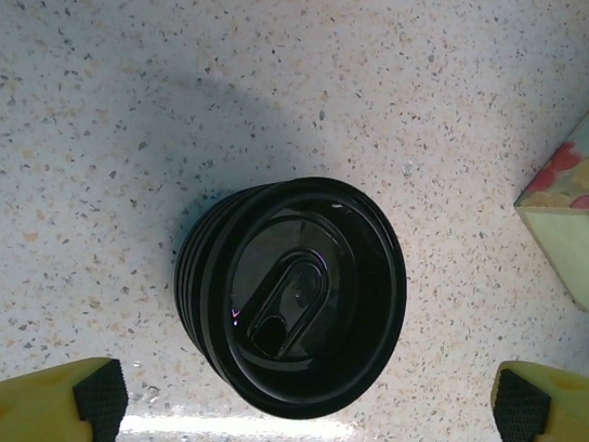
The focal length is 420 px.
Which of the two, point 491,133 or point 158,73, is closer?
point 158,73

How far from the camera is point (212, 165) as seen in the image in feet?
0.690

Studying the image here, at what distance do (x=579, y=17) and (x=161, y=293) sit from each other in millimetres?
347

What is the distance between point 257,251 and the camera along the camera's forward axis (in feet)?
0.557

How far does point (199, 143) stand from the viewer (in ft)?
0.681

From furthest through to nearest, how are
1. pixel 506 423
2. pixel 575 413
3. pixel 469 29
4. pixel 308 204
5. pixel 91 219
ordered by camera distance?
pixel 469 29
pixel 91 219
pixel 308 204
pixel 506 423
pixel 575 413

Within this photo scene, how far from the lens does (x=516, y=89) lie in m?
0.286

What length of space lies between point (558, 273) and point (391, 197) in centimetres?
15.2

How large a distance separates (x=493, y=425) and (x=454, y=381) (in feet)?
0.170

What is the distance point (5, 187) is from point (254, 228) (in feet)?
0.366

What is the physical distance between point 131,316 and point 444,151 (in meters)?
0.204

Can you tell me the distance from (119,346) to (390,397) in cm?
16.0

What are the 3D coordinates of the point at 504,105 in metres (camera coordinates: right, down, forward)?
(0.142, -0.078, 0.282)

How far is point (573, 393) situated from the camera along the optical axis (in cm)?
7.1

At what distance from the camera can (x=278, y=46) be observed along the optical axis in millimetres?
221

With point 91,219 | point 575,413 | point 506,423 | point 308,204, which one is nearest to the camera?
point 575,413

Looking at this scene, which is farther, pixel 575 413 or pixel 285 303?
pixel 285 303

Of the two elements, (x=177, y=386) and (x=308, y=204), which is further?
(x=177, y=386)

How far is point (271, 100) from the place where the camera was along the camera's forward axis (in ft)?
0.724

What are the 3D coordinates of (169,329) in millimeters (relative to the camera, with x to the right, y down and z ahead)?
(-61, 53, 205)

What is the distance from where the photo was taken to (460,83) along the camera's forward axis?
268 mm

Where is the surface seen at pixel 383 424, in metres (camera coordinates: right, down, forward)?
(0.054, 0.124, 0.253)

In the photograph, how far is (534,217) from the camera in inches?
11.03
